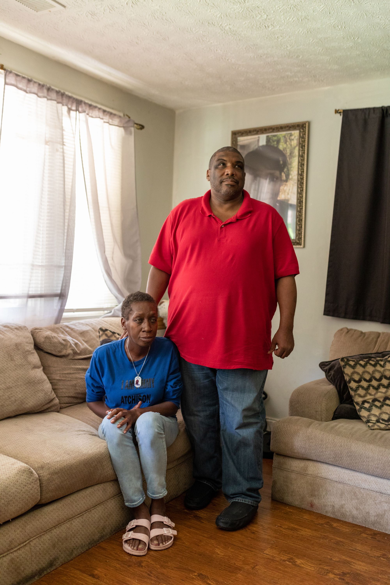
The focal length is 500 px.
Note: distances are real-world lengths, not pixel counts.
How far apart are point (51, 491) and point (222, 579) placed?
68 centimetres

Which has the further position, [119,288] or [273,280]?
[119,288]

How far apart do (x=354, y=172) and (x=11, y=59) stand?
7.28 feet

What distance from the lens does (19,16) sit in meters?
2.59

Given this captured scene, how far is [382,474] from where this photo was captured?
216cm

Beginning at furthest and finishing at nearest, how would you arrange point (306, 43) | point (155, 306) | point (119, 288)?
point (119, 288) > point (306, 43) > point (155, 306)

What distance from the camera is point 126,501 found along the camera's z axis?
200cm

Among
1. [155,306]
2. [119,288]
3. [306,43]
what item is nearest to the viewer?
[155,306]

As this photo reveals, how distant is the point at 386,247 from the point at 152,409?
6.28 feet

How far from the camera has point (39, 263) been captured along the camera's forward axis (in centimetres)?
302

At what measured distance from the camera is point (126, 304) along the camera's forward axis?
2.19m

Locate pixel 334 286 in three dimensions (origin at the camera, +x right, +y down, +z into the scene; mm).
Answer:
(944, -43, 3393)

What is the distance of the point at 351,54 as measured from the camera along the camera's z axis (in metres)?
2.88

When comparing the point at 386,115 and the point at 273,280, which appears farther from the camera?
the point at 386,115

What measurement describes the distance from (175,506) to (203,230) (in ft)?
4.18

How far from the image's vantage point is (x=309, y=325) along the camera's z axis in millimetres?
3553

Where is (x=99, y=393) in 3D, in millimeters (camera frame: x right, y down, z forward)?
(-418, 444, 2209)

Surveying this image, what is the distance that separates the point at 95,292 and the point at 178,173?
4.36ft

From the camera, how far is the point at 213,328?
2166mm

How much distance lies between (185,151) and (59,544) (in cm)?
314

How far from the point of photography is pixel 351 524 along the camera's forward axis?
7.36 ft

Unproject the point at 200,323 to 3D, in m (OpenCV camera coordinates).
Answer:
(0.03, 0.13, 2.19)

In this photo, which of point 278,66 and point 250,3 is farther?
point 278,66
